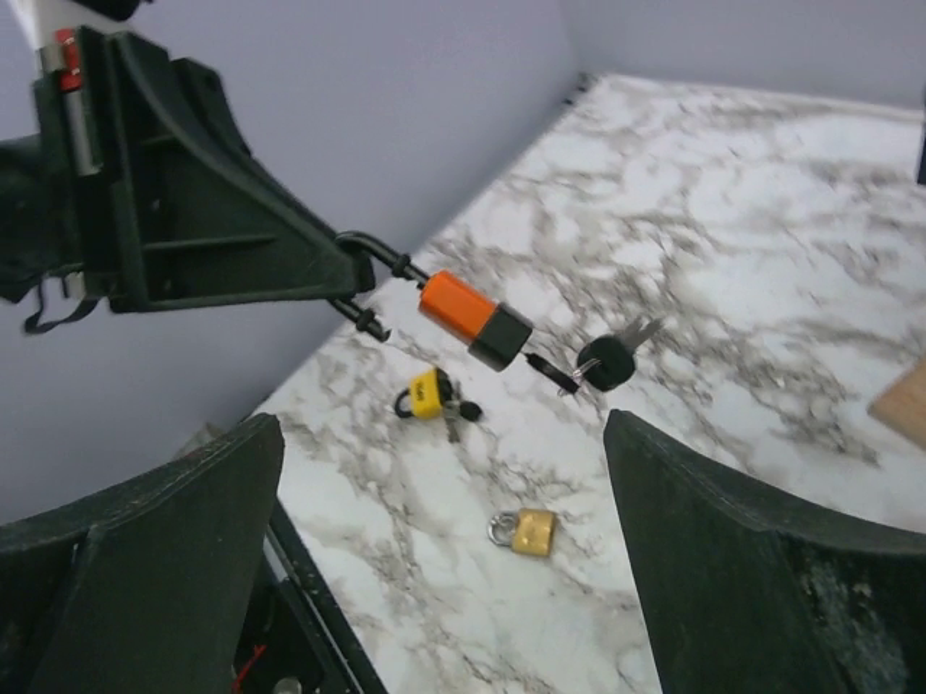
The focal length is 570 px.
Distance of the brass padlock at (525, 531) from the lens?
46.7 cm
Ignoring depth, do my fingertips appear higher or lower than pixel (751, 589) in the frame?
higher
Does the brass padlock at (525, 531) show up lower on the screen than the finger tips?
yes
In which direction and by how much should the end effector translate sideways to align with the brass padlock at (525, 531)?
right by 5.5 cm
